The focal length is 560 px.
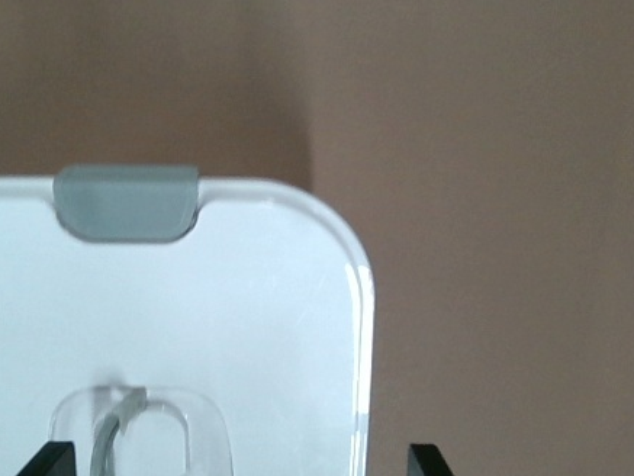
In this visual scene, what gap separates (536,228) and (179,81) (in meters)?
0.284

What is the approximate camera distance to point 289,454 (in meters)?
0.292

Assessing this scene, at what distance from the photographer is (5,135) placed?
38.1 centimetres

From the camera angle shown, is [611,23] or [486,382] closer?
[611,23]

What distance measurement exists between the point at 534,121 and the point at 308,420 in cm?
27.5

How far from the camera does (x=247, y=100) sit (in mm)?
396

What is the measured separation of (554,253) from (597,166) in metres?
0.070

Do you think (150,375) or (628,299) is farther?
(628,299)

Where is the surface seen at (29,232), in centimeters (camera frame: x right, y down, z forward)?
(-13.4, -0.2, 25.3)

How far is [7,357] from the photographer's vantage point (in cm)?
26.8

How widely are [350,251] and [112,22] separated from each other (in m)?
0.240

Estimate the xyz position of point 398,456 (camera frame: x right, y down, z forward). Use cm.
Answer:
(6.7, 18.1, 46.4)

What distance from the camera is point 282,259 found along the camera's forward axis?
0.269 metres

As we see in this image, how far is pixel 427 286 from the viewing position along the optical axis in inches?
17.20

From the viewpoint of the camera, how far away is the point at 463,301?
442 mm

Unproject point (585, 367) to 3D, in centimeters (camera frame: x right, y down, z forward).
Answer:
(21.7, 10.6, 46.5)

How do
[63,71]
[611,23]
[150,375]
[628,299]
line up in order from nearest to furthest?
[150,375] < [63,71] < [611,23] < [628,299]

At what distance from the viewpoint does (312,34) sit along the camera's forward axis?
392 millimetres

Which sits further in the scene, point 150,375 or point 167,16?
point 167,16

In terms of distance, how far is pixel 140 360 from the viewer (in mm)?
274

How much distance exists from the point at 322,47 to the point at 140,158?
15.0 cm

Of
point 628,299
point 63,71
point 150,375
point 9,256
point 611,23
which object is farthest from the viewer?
point 628,299

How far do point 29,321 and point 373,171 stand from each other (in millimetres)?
252
